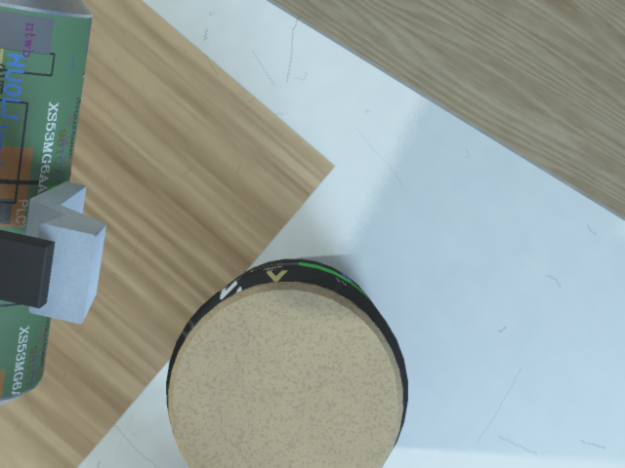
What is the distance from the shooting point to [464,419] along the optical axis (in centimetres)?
45.9

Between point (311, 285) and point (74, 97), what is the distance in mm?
101

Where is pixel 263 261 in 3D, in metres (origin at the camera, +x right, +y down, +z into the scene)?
(-0.023, 0.013, 0.458)

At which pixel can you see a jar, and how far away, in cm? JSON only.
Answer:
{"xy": [287, 373], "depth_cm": 32.6}

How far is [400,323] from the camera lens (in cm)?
45.8

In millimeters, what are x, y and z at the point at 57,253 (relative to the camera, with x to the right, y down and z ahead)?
(-66, 5, 251)

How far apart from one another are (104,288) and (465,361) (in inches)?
6.89

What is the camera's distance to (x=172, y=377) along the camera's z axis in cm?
32.7

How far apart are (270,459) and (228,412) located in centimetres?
2.2

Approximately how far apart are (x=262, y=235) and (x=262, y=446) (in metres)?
0.149

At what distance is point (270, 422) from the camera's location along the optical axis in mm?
326

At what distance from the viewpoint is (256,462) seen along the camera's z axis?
0.326 metres

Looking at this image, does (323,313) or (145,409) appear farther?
(145,409)

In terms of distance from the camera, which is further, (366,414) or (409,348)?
(409,348)

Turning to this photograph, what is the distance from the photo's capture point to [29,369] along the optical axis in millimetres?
320

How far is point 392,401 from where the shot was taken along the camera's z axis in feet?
1.070

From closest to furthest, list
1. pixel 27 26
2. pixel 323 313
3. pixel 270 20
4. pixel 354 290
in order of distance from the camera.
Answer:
pixel 27 26 < pixel 323 313 < pixel 354 290 < pixel 270 20

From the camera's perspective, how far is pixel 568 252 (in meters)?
0.457
